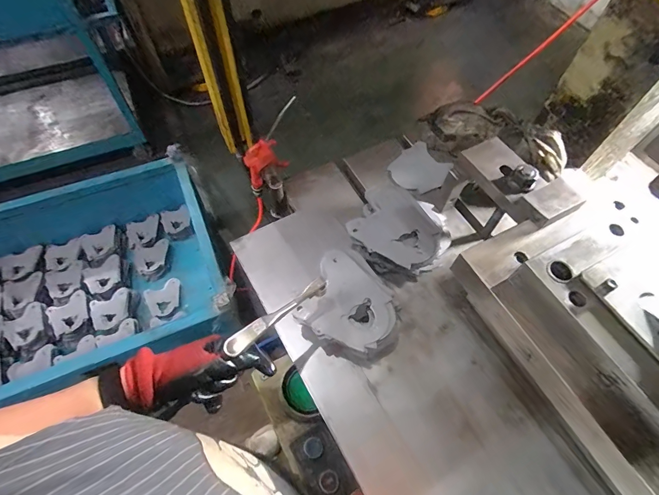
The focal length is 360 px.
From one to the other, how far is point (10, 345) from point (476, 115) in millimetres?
1656

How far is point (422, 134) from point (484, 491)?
2.262 ft

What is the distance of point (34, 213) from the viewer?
1.368 m

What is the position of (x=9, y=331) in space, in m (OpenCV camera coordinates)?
(-1.155, 0.304, 1.299)

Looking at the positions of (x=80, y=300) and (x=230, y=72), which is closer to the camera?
(x=230, y=72)

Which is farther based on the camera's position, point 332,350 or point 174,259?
point 174,259

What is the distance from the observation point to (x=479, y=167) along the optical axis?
599 mm

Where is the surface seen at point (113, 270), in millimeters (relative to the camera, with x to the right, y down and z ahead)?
(-868, 94, 1443)

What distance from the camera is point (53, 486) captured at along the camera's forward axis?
214 millimetres

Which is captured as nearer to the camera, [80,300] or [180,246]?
[80,300]

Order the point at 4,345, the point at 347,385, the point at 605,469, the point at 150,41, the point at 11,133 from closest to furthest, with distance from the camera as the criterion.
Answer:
the point at 605,469
the point at 347,385
the point at 4,345
the point at 11,133
the point at 150,41

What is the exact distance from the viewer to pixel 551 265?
435 millimetres

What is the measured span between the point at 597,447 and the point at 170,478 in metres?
0.440

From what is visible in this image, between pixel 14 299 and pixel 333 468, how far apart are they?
1452 millimetres

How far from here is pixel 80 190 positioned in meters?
1.374

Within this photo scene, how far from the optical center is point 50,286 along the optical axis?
53.94 inches

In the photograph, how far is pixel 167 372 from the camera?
406mm

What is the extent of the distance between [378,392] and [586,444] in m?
0.258

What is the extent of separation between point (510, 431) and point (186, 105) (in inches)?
94.72

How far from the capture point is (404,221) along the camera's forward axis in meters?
0.613

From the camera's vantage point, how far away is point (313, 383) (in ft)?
1.800

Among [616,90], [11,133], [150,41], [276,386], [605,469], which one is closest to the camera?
[605,469]

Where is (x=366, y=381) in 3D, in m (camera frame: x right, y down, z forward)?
(0.057, 0.207, 0.554)
